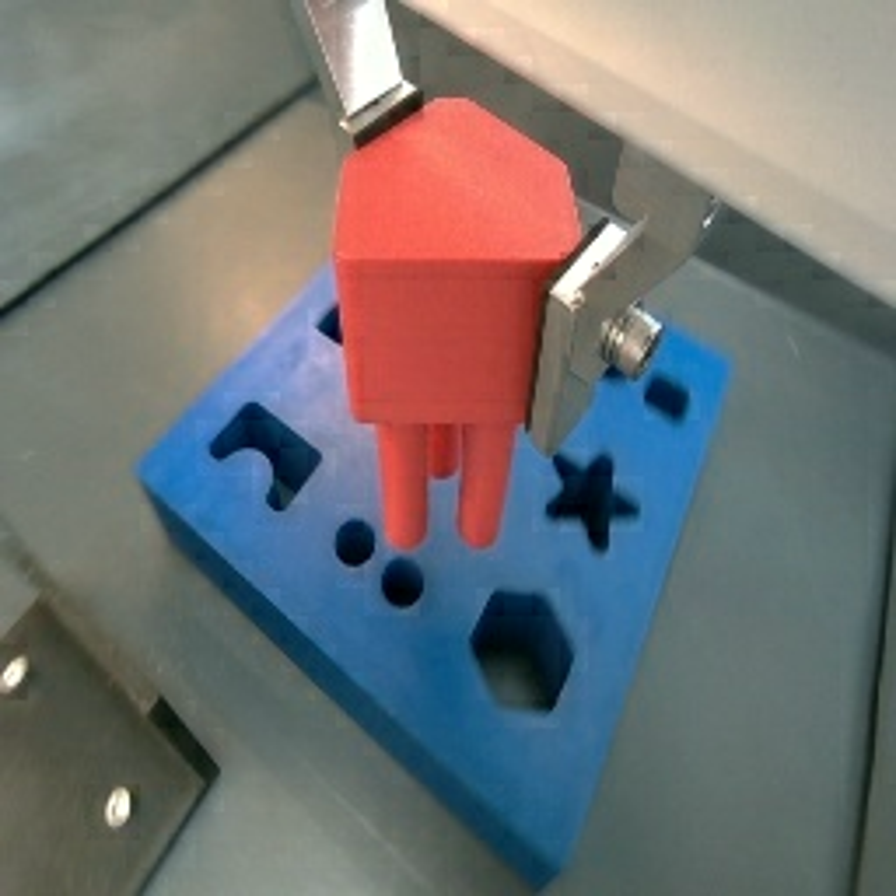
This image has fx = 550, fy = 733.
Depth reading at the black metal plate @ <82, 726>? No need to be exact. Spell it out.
Two hundred forty-eight millimetres
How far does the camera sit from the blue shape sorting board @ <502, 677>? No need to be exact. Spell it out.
Two hundred sixty-nine millimetres
